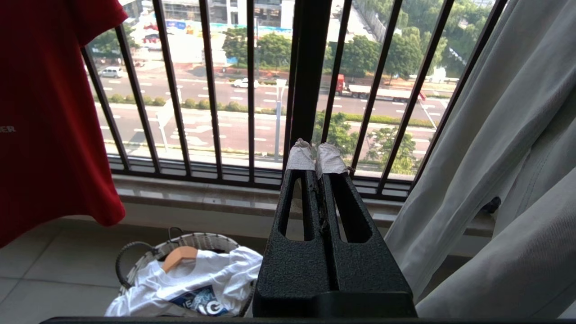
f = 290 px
Depth estimate for pixel (42, 79), please. (in cm) Leave out the unit.

43.5

Judging from the image, how far is pixel (92, 159) from pixel (56, 116), in cm? Leave out the unit.

9.7

Which has more distance from the camera: pixel (66, 95) or pixel (92, 159)?

pixel (92, 159)

Tell me the distance from the viewpoint to pixel (56, 116). (in cm) Leave out the unit.

46.2

